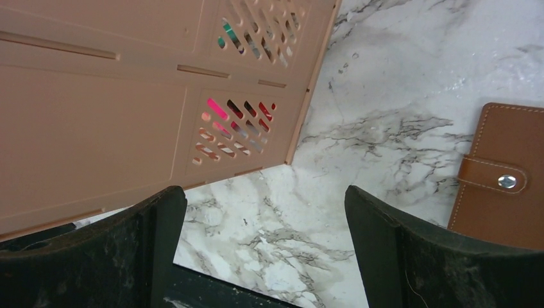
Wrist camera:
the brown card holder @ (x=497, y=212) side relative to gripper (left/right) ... Right.
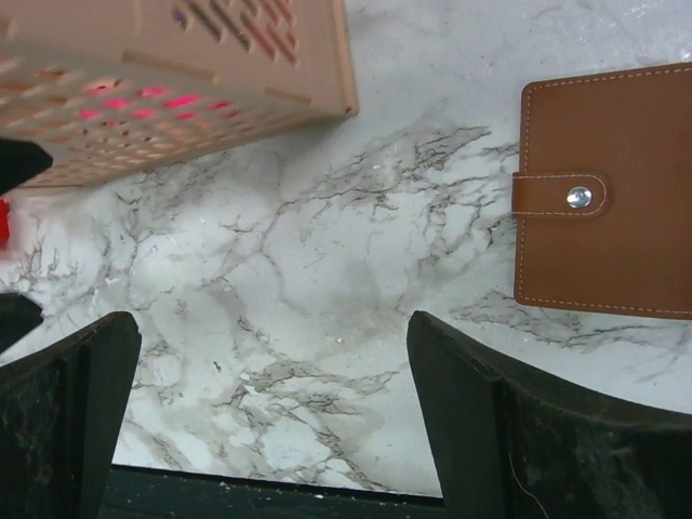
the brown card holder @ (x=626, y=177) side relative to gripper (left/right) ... Right.
